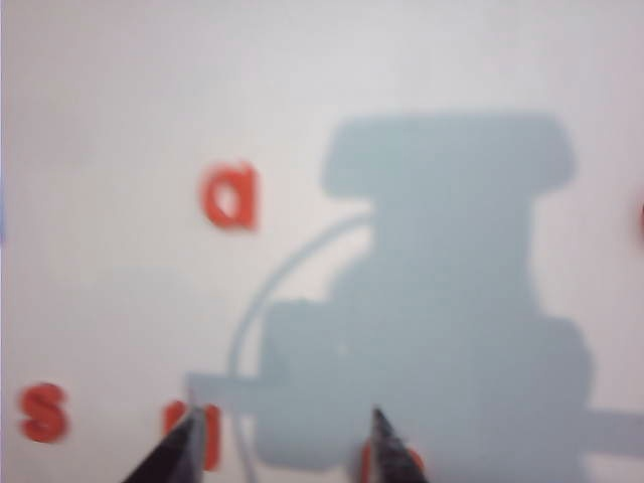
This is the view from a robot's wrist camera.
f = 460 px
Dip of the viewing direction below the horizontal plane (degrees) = 77
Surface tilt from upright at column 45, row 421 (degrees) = 88
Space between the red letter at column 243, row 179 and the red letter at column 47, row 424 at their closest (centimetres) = 10.3
